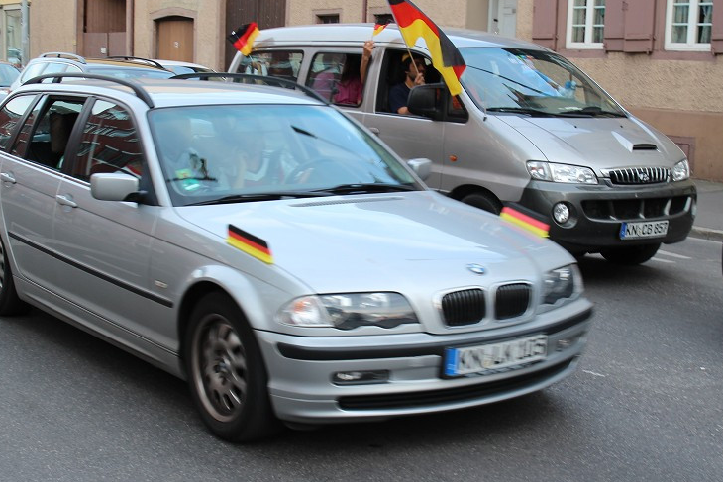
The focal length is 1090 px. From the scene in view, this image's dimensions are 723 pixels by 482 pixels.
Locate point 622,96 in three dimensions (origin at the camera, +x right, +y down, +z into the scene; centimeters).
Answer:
(419, -232, 1736)

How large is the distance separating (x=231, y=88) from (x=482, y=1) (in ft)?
48.9

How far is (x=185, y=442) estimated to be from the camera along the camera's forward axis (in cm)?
485

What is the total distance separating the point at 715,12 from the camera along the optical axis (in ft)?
52.3

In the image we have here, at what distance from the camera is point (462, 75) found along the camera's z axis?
9175 millimetres

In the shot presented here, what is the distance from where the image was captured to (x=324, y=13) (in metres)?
24.0

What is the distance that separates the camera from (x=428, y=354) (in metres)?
4.42

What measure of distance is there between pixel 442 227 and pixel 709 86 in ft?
40.0

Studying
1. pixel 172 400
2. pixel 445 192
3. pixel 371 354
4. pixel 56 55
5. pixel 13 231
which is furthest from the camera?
pixel 56 55

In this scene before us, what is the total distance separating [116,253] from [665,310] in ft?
13.7

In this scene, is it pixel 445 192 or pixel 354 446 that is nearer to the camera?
pixel 354 446

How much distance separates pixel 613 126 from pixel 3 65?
15763 mm

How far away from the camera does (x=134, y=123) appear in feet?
18.8

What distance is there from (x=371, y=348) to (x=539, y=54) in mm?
6252

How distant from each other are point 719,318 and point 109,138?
443 centimetres

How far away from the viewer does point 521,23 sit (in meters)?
19.3

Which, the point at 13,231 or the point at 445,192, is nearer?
the point at 13,231

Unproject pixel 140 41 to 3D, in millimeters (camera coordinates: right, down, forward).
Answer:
(-6559, -5929, 32141)

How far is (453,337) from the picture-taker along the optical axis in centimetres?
448

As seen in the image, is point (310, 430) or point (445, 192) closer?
point (310, 430)

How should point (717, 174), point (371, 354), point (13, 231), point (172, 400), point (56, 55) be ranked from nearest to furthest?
point (371, 354) < point (172, 400) < point (13, 231) < point (717, 174) < point (56, 55)

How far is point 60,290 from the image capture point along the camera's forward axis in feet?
20.0

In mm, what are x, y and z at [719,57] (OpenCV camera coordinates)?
(5305, -2714, 16012)
